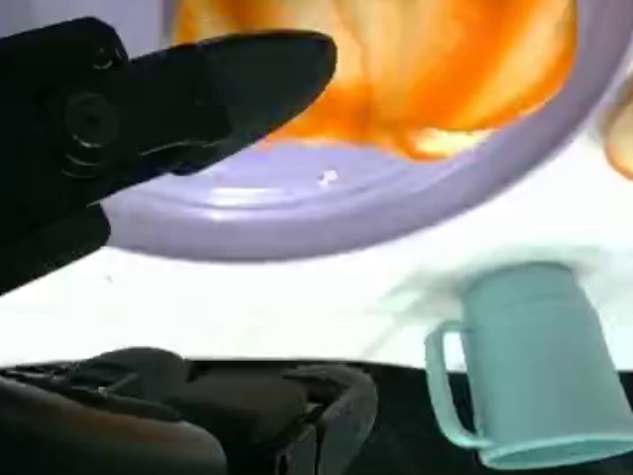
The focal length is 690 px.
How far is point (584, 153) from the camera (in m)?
0.274
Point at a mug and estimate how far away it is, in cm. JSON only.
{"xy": [551, 407], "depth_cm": 33.3}
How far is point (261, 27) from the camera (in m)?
0.158
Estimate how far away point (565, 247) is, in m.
0.350
